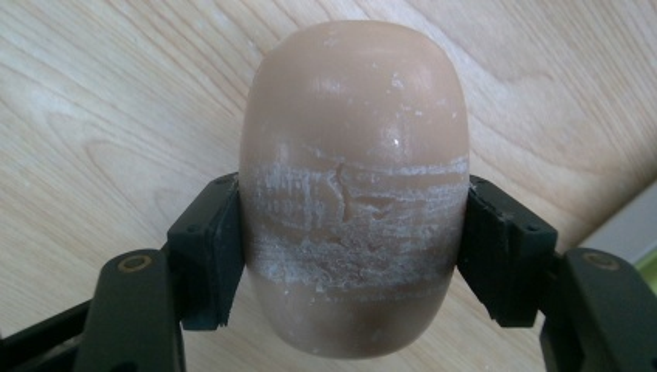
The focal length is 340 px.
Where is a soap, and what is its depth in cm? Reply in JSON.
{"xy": [354, 151], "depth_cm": 7.0}
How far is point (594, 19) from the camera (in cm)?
11.3
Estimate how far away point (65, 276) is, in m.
0.146
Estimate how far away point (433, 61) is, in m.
0.074
